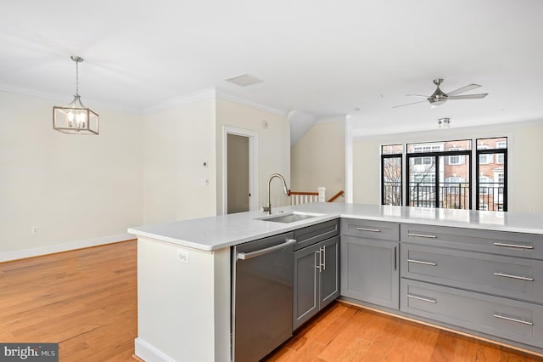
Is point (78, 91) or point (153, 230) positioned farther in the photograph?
point (78, 91)

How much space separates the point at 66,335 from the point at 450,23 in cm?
418

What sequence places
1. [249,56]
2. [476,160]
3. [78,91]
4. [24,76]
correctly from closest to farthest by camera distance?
[249,56], [24,76], [78,91], [476,160]

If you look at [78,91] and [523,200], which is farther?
[523,200]

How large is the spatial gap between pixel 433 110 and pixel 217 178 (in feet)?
15.8

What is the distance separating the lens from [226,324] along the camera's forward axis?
1615 mm

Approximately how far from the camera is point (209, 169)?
4660mm

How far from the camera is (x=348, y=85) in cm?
436

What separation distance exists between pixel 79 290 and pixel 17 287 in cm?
75

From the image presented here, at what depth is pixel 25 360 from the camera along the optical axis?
195cm

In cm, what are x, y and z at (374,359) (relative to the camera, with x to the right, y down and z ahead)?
(70, 122, 194)

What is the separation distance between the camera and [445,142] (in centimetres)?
844

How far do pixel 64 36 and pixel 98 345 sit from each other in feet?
9.24

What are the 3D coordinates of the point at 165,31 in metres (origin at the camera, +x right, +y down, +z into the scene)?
(-1.00, -1.41, 2.69)

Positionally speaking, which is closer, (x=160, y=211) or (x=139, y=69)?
(x=139, y=69)

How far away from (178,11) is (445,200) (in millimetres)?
8728

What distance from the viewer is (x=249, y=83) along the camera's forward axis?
4.21m

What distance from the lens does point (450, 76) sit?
391cm

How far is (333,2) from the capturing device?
2.27 m

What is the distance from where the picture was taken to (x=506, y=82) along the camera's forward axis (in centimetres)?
421

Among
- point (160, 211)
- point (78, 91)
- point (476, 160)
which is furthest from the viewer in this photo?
point (476, 160)

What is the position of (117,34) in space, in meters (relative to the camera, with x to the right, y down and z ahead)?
(-1.48, -1.41, 2.74)

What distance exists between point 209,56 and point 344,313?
3052 millimetres
